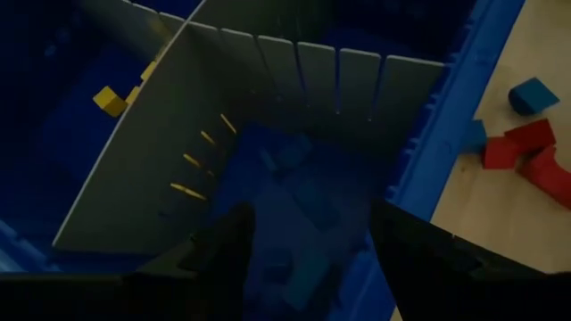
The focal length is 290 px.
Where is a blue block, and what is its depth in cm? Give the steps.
Position in the image: (532, 97)
Endpoints: (524, 83), (540, 111)
Size in the image = sqrt((540 - 524)^2 + (111 - 83)^2) = 32 px
Real size: about 3.8 cm
Depth = focal length * real size / size in the image = 290 * 3.8 / 32 = 34.4 cm
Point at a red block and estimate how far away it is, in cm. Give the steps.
Position in the image: (532, 136)
Endpoints: (526, 125), (535, 150)
Size in the image = sqrt((535 - 526)^2 + (150 - 125)^2) = 27 px
Real size: about 3.0 cm
Depth = focal length * real size / size in the image = 290 * 3.0 / 27 = 32.2 cm
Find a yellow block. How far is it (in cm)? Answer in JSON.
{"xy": [108, 101], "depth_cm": 43.4}
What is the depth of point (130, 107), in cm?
21.6
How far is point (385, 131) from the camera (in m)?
0.283
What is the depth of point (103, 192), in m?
0.214
